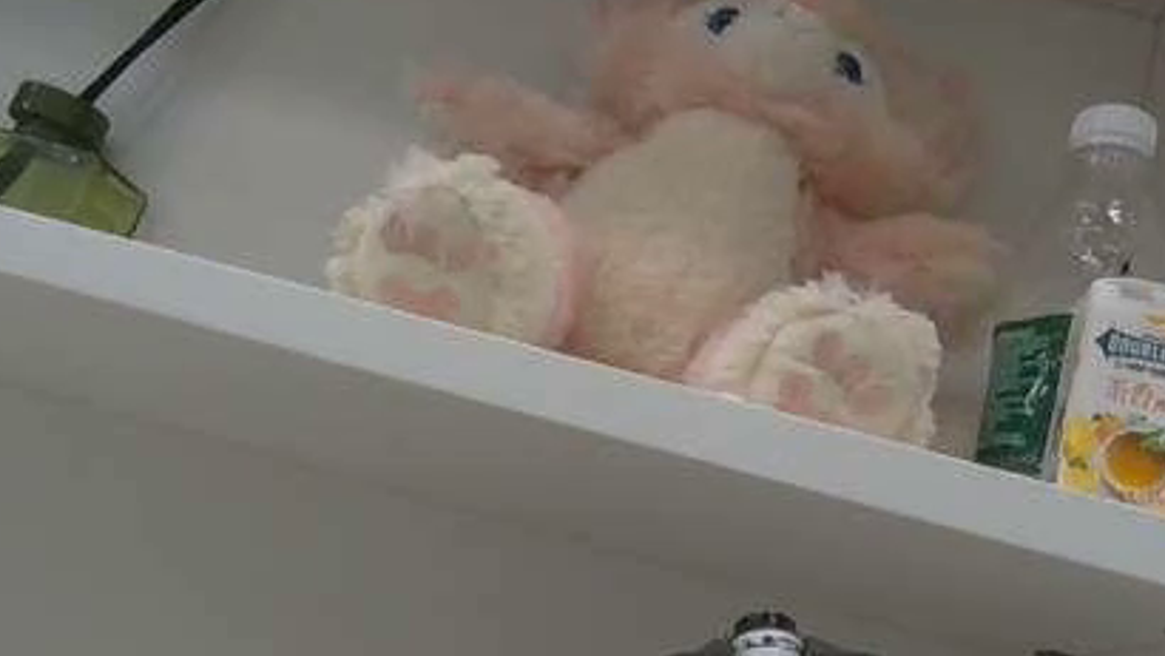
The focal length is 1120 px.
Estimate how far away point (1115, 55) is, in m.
0.57
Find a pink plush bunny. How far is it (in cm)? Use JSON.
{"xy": [723, 228], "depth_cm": 42.0}
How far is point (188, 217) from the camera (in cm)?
55.5
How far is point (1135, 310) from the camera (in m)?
0.33
